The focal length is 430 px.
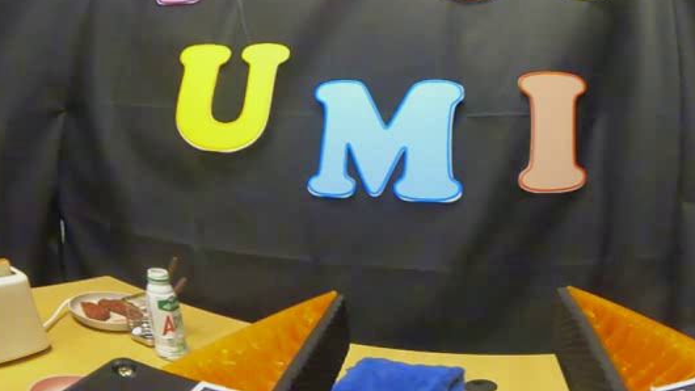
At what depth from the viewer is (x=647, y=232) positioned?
532mm

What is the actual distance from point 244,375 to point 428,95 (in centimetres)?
60.4

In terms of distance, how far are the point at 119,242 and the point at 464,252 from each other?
0.67 metres

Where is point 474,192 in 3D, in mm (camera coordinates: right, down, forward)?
(191, -3, 636)

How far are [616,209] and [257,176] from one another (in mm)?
577

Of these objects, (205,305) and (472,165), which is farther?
(205,305)

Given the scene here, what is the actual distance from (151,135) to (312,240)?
0.37 meters

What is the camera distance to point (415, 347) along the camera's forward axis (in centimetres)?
69.1

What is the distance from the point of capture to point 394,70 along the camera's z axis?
645 millimetres

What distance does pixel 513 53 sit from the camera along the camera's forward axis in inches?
23.51

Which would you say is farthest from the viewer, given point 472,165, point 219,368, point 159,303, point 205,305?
point 205,305

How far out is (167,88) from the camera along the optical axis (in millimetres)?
733

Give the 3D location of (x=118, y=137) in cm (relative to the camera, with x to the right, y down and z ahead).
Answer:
(-46.1, -10.5, 76.0)

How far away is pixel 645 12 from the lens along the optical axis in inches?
19.58

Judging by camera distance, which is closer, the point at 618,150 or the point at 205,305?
the point at 618,150

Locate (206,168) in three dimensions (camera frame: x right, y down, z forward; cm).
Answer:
(-25.0, -4.5, 73.1)

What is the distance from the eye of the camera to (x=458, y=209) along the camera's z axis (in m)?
0.64

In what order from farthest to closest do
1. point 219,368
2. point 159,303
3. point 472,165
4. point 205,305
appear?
point 205,305 → point 472,165 → point 159,303 → point 219,368

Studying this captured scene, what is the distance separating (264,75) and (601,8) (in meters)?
0.58

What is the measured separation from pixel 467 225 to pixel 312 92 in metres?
0.34

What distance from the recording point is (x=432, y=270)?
2.182 ft

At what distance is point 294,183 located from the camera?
2.290 ft

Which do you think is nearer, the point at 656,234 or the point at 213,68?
the point at 656,234
